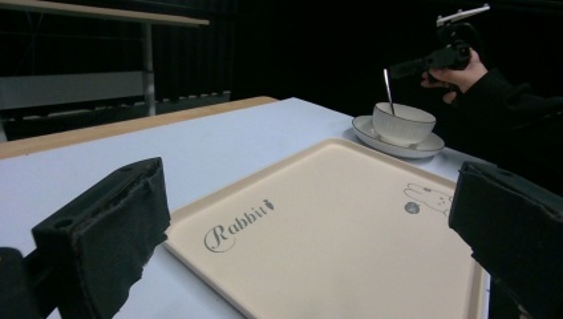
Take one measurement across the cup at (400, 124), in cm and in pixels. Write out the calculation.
Physical size ≈ 10.5 cm
Edge pixels: (372, 118), (430, 132)
Apparent size = √((430 - 372)² + (132 - 118)²) = 60 px
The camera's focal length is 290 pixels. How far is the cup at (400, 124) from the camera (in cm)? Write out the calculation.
Distance = focal length · physical size / apparent size = 290 · 10.5 / 60 = 50.8 cm
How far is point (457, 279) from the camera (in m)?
0.273
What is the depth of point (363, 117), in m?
0.627
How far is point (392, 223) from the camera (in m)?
0.341
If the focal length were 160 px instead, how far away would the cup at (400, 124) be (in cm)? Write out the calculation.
Distance = focal length · physical size / apparent size = 160 · 10.5 / 60 = 28.0 cm
